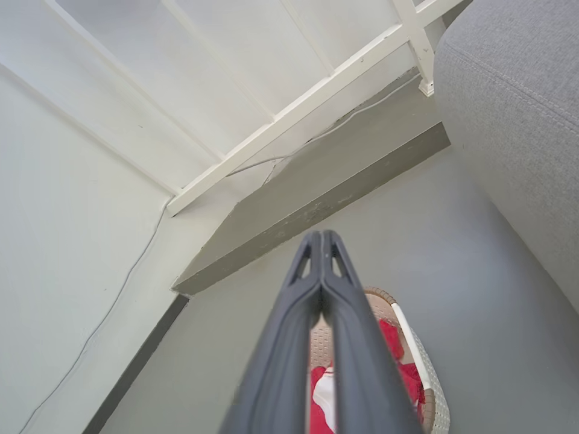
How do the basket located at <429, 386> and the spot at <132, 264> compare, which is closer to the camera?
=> the basket located at <429, 386>
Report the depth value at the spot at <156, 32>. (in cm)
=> 81.7 centimeters
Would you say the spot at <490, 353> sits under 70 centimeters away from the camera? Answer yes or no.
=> yes
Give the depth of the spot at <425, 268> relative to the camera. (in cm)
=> 54.0 centimeters
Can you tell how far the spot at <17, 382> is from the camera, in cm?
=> 82.5 centimeters
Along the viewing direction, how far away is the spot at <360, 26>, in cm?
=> 83.8 centimeters
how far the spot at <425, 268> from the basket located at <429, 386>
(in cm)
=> 27.1 centimeters
